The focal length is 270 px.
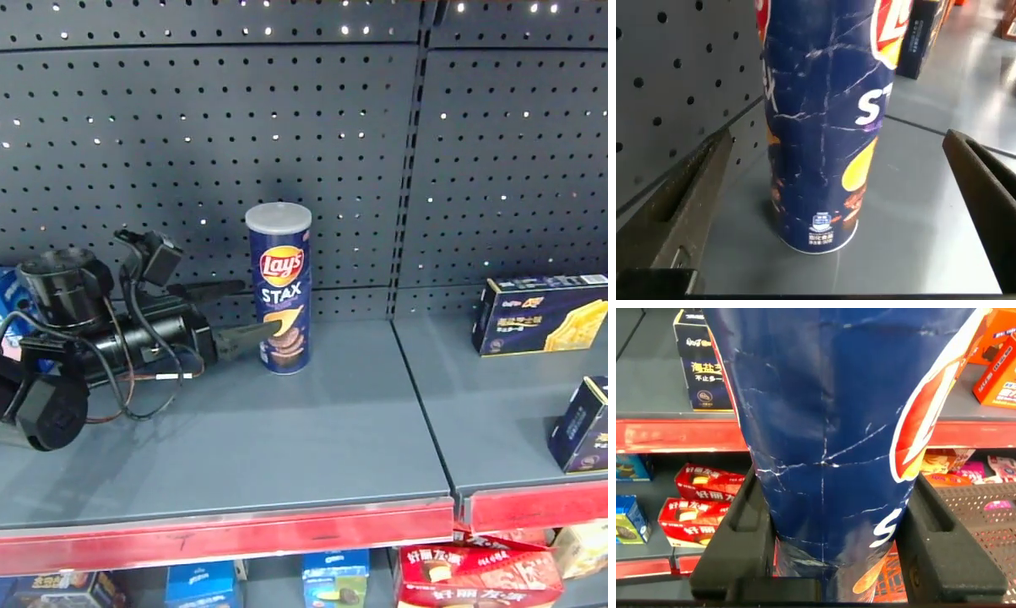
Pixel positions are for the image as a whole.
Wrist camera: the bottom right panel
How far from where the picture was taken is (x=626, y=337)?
0.361 meters

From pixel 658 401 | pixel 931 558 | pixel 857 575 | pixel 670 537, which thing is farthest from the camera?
pixel 670 537

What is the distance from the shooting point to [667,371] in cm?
33.0

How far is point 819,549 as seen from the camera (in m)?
0.087

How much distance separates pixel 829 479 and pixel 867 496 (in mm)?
12

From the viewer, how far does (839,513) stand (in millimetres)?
75

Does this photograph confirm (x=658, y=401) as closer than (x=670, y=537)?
Yes

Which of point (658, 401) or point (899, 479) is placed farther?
point (658, 401)

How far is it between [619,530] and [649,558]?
0.087 m

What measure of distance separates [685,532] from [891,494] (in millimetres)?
591

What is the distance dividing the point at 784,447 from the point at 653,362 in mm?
355

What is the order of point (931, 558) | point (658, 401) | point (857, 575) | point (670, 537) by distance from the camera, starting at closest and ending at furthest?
point (931, 558), point (857, 575), point (658, 401), point (670, 537)

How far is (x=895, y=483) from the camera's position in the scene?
0.236ft

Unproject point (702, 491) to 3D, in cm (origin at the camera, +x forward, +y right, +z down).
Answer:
(60.2, -25.2, 7.5)

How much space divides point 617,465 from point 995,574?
2.585 feet

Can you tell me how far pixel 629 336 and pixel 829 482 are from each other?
0.426 metres

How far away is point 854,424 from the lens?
0.056 m

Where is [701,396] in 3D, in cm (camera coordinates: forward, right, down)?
(29.9, -12.6, -6.7)

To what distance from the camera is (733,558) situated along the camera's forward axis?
7.1cm

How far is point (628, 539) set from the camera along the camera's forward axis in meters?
0.589

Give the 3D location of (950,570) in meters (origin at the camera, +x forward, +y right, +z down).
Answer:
(0.069, 0.034, 0.028)

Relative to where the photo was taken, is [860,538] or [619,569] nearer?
[860,538]

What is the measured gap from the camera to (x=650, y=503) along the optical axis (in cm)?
65.6
